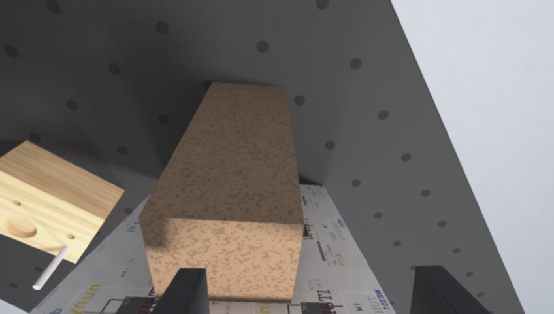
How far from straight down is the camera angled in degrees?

31

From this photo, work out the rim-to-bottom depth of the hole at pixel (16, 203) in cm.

0.4

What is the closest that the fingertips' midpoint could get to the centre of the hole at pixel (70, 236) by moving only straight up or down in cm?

23.4

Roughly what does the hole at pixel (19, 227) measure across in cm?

2.9

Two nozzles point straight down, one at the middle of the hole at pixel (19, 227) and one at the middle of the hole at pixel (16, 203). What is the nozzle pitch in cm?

3.0

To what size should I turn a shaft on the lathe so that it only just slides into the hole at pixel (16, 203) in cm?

0.7

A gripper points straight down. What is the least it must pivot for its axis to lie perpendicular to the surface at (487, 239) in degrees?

1

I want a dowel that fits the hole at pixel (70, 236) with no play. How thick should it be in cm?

0.7

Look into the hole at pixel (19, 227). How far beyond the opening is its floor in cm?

0.7

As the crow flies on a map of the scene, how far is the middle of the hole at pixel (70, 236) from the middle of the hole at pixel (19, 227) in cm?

4.3

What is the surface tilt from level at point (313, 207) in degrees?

73

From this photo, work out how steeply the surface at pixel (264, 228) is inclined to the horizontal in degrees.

0

